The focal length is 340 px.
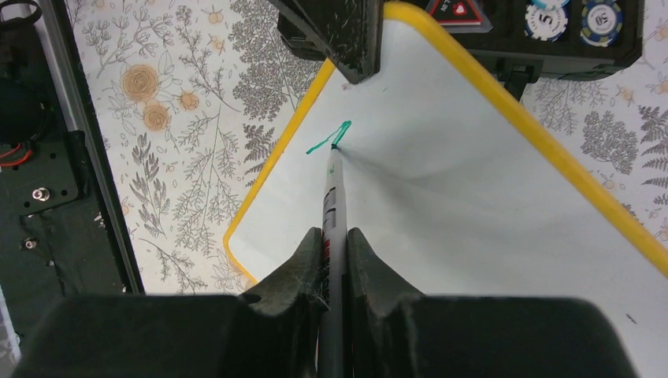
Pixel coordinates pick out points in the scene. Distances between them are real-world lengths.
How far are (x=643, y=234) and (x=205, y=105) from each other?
0.362 metres

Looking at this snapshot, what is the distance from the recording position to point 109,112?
0.360 m

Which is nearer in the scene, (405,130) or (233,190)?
(405,130)

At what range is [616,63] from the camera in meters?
0.309

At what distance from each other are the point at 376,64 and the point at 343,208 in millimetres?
61

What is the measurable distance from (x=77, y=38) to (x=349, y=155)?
0.370 meters

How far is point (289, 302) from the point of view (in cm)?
6.8

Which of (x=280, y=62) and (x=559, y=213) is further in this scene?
(x=280, y=62)

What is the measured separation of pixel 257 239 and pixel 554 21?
33.2 centimetres

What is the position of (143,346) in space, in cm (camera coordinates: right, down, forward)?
(-1.8, 1.4, 3.1)

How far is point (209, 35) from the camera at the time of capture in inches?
14.22

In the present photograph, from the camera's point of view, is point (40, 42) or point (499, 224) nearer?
point (499, 224)

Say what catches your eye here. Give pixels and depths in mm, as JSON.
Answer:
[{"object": "marker", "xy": [332, 197], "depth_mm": 149}]

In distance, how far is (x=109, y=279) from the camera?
35.5cm

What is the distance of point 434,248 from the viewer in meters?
0.186

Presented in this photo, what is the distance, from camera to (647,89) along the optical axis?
14.16 inches

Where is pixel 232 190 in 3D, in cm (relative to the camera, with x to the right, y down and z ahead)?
(-11.0, -0.2, 35.8)

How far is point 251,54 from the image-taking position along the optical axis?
360 millimetres
